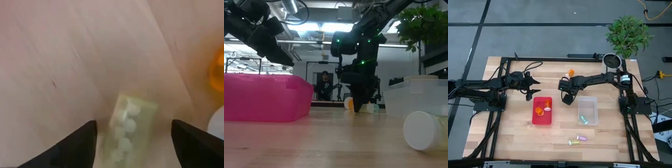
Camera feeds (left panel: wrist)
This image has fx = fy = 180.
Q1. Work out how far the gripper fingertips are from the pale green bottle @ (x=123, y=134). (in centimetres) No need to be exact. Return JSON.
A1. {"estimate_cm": 1}

